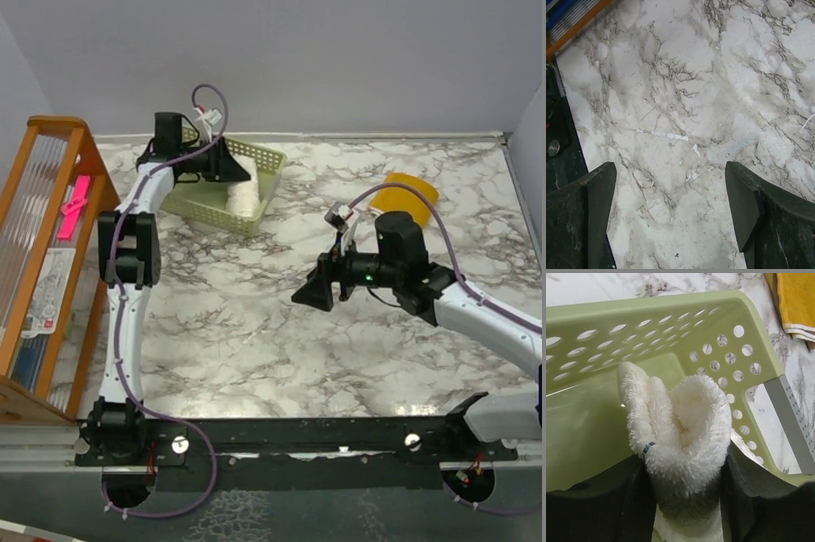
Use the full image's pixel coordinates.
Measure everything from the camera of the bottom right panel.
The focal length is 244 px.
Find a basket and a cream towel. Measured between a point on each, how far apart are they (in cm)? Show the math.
Basket: pixel (602, 323), depth ~ 10.3 cm
Cream towel: pixel (682, 419), depth ~ 11.3 cm
Difference in the image plane ~ 5.3 cm
Depth difference = 11.3 - 10.3 = 1.0 cm
Straight-line distance = sqrt(difference in the image plane**2 + depth difference**2) = sqrt(5.3**2 + 1.0**2) = 5.4 cm
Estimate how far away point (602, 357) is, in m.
0.141
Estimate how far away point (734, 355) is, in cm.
18.5
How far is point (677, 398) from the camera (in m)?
0.118
